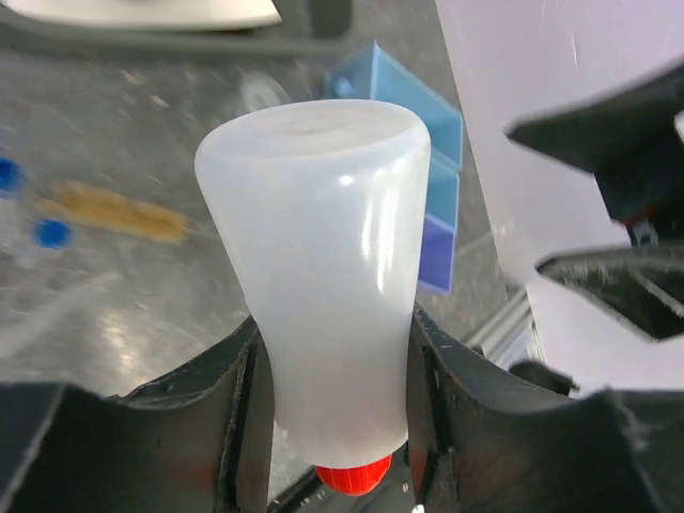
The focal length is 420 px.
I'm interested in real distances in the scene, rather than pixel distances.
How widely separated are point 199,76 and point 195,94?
1.8 centimetres

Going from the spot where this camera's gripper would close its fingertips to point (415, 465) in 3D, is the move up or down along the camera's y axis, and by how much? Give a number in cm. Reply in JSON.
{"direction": "down", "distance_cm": 3.9}

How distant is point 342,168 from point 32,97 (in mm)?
300

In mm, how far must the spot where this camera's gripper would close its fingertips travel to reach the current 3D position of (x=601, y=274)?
123

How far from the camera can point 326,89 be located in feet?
1.533

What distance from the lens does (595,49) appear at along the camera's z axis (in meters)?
0.575

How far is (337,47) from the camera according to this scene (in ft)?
1.303

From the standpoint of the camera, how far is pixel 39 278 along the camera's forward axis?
263mm

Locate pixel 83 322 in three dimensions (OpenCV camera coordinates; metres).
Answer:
(-0.179, 0.043, 0.281)

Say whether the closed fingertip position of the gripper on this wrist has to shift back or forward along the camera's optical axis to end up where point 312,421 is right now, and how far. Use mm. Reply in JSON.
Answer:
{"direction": "back", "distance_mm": 35}

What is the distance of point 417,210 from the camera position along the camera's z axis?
0.095 meters

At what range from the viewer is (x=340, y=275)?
0.296ft

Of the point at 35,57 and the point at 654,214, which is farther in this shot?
the point at 35,57

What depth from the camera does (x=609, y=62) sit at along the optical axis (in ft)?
1.870

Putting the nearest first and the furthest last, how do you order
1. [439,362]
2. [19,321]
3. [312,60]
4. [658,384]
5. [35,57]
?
[439,362]
[19,321]
[35,57]
[312,60]
[658,384]

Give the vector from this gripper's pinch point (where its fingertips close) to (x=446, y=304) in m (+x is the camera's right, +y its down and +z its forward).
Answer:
(0.139, 0.046, 0.436)

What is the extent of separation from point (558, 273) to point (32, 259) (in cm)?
30.2

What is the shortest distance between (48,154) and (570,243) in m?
0.689

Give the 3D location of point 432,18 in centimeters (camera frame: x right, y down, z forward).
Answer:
(13.2, -37.6, 65.1)

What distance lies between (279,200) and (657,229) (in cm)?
24.8

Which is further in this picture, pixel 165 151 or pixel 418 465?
pixel 165 151

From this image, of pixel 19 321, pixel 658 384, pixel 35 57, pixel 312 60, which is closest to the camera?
pixel 19 321

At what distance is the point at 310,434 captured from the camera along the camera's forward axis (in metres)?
0.117

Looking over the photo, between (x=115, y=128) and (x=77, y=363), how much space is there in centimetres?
17.0

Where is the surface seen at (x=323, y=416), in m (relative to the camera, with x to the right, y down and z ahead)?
(-0.007, 0.042, 0.112)

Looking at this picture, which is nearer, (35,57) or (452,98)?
(35,57)

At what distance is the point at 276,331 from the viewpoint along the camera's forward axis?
10.3cm
